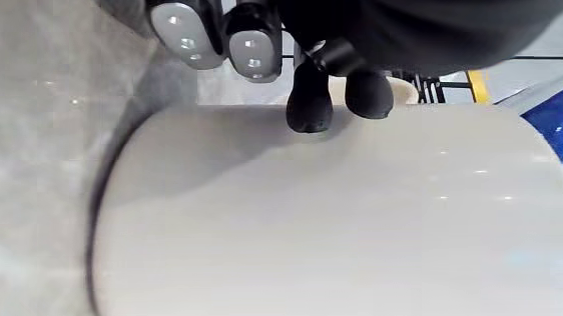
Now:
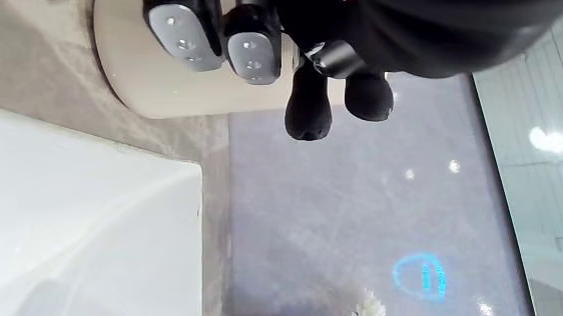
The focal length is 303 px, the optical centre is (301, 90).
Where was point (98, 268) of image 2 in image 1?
out of view
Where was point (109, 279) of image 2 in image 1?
out of view
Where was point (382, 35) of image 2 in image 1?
on the gripper
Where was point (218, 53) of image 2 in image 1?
on the gripper
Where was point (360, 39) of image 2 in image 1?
on the gripper
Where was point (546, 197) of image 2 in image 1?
out of view
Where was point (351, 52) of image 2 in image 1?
on the gripper
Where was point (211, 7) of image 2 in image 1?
on the gripper
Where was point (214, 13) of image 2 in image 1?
on the gripper
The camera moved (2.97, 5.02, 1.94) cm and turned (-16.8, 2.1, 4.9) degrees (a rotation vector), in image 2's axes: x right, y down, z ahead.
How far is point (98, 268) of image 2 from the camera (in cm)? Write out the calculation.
Match in image 1: out of view, so can't triangulate
Depth ≈ 13.6 cm
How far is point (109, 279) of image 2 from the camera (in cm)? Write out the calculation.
Match in image 1: out of view, so can't triangulate
Depth ≈ 14.2 cm
